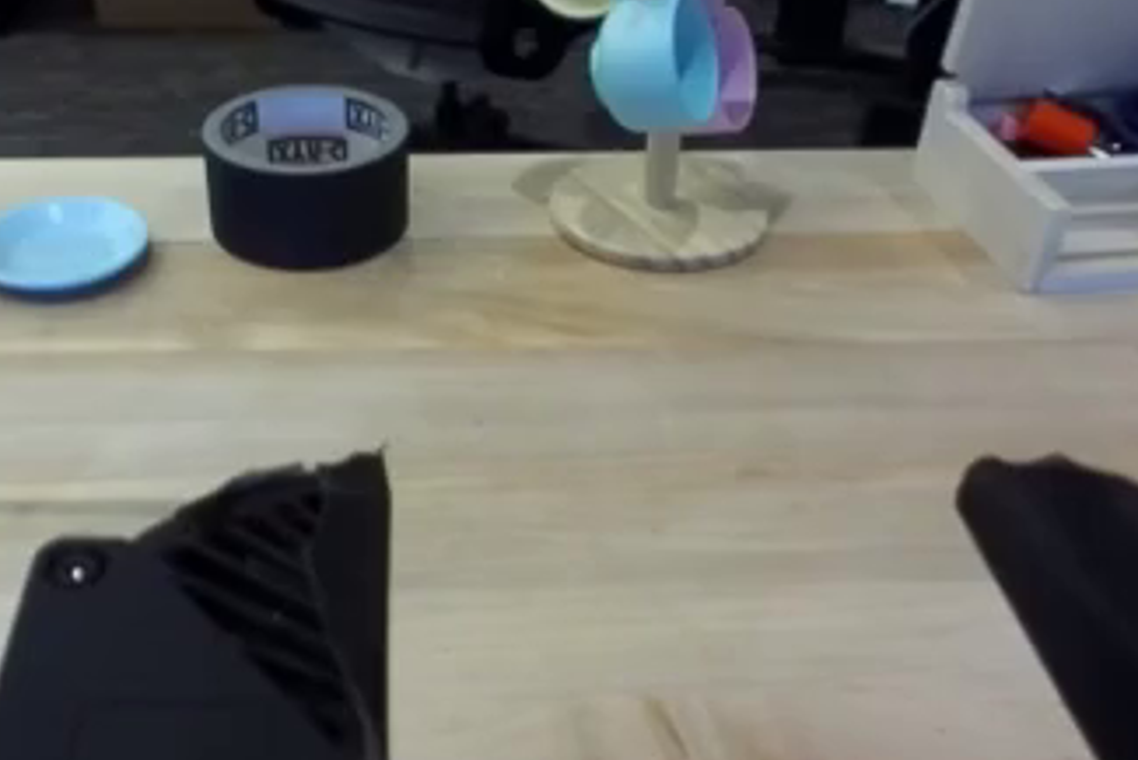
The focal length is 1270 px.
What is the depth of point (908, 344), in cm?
51.8
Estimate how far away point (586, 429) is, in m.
0.475
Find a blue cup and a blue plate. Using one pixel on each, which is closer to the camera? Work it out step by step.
Blue cup: at (660, 29), depth ≈ 49.8 cm
Blue plate: at (61, 243), depth ≈ 58.9 cm
Comparison: 49.8 < 58.9
Closer to the camera: blue cup
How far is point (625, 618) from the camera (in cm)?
39.8
